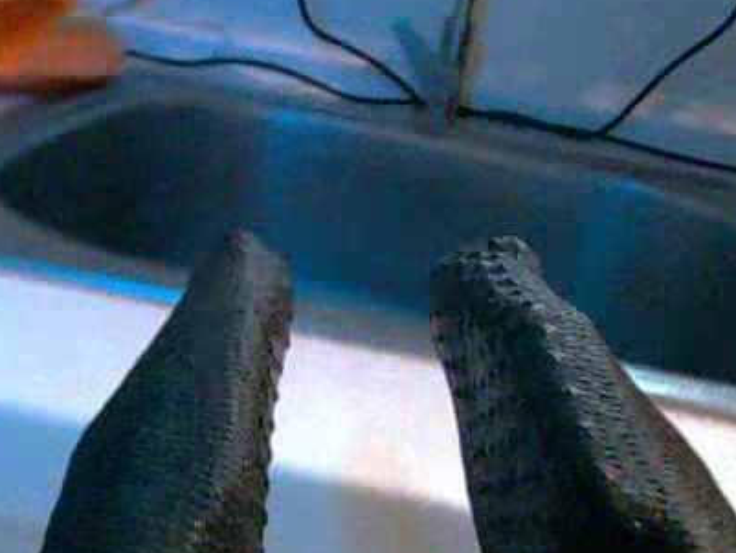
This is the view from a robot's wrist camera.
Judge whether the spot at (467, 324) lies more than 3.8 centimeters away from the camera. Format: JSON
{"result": true}
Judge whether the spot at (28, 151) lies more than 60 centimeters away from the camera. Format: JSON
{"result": false}
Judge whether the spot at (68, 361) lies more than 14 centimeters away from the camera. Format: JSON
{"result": true}
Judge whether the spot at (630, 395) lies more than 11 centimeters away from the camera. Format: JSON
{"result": false}
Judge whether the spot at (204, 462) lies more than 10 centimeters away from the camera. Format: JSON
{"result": false}
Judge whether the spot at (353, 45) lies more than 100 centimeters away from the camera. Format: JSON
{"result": false}
